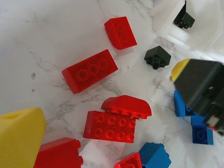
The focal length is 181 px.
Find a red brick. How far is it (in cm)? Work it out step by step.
Location: (90, 71)
Opposite edges: (67, 83), (113, 59)
Size in the image = sqrt((113 - 67)^2 + (83 - 59)^2) = 52 px
Actual size ≈ 6.7 cm
Distance from the camera = focal length * actual size / size in the image = 181 * 6.7 / 52 = 23.3 cm
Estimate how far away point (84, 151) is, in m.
0.21
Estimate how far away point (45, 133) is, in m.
0.19
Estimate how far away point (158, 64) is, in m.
0.31
